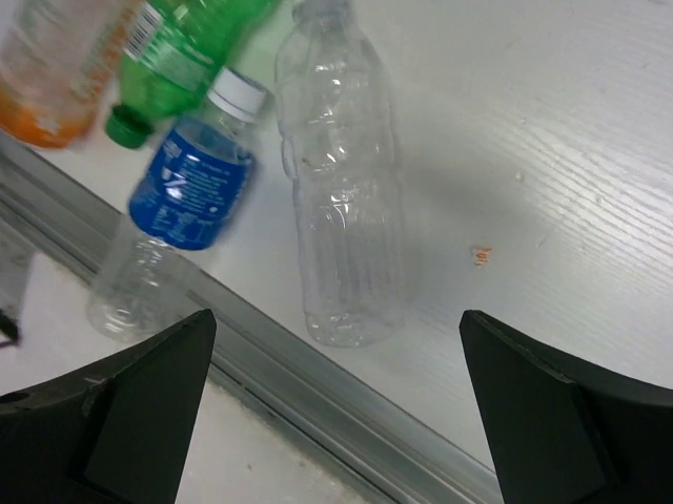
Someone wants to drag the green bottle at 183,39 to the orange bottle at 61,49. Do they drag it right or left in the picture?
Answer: left
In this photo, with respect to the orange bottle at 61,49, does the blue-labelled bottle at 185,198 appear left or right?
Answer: right
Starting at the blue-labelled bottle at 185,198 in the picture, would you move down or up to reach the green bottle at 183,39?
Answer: up
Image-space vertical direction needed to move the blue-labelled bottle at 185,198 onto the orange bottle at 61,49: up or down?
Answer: up
